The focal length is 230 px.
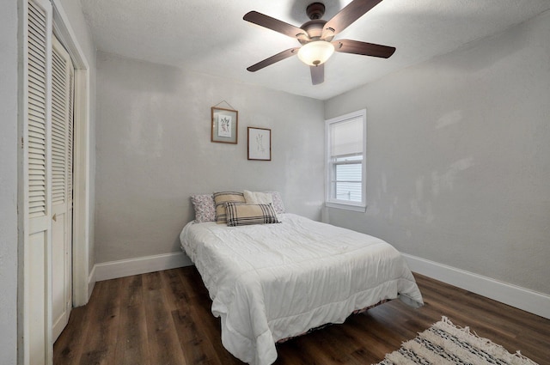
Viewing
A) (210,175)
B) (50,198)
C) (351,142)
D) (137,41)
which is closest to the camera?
(50,198)

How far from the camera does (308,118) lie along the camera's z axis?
4.09 meters

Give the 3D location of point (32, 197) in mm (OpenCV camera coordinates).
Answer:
(-1173, 75, 1129)

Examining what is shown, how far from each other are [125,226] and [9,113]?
2197mm

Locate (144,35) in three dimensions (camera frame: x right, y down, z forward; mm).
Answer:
(-1316, -1485, 2361)

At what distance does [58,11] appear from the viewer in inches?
54.5

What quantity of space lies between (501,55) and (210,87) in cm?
323

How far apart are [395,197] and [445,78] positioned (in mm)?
1503

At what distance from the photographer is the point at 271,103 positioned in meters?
3.73

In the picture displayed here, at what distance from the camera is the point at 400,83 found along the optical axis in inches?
122

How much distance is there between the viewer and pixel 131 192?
2791mm

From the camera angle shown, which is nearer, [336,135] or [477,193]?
[477,193]

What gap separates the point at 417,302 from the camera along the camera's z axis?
6.38ft

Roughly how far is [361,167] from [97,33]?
11.9ft

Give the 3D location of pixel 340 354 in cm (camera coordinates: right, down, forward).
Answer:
(43, 114, 154)

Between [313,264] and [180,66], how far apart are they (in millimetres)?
2893

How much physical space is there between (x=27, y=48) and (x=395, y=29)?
268 centimetres

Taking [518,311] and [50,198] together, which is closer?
[50,198]

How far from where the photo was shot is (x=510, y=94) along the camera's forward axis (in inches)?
87.1

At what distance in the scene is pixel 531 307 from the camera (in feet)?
6.75

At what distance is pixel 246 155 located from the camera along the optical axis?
3.51 meters

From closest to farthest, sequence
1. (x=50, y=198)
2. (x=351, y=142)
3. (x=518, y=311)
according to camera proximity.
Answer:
1. (x=50, y=198)
2. (x=518, y=311)
3. (x=351, y=142)

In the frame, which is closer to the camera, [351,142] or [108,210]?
[108,210]
